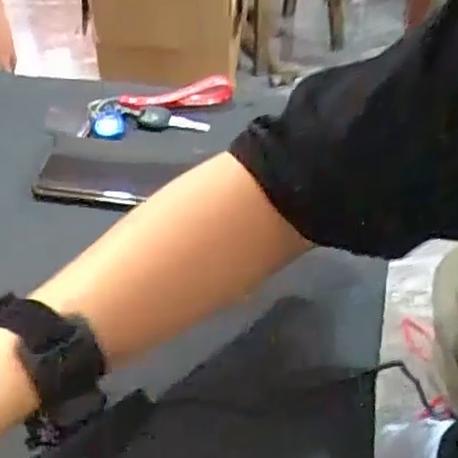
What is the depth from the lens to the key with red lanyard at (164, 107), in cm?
59.9
